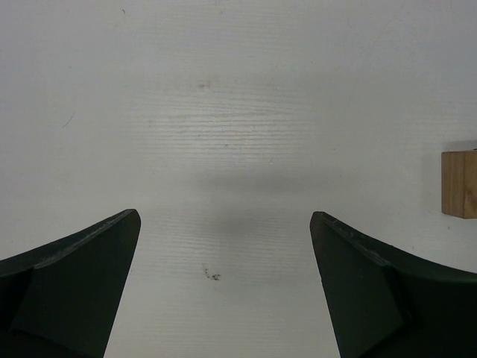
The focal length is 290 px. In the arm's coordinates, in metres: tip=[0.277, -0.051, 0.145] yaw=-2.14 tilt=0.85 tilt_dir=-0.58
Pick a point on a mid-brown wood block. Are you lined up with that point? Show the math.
Mid-brown wood block: pixel (459, 164)
Going straight down, the gripper lands at: (229, 196)
Gap right in the picture: about 0.202 m
Gap up in the picture: about 0.031 m
Picture right, in the arm's axes = (cos(yaw), sin(yaw)) = (cos(-2.14), sin(-2.14)) = (-0.539, -0.842)
Picture up, in the arm's axes = (-sin(yaw), cos(yaw)) = (0.842, -0.539)
Move = gap right * picture right + gap up * picture up = 0.202 * (-0.539, -0.842) + 0.031 * (0.842, -0.539) = (-0.083, -0.187) m
New position = tip + move = (0.277, -0.051) + (-0.083, -0.187) = (0.194, -0.238) m
Length of the move = sqrt((-0.083)^2 + (-0.187)^2) = 0.205 m
Lined up (within 0.02 m)? 0.205 >= 0.02, so no
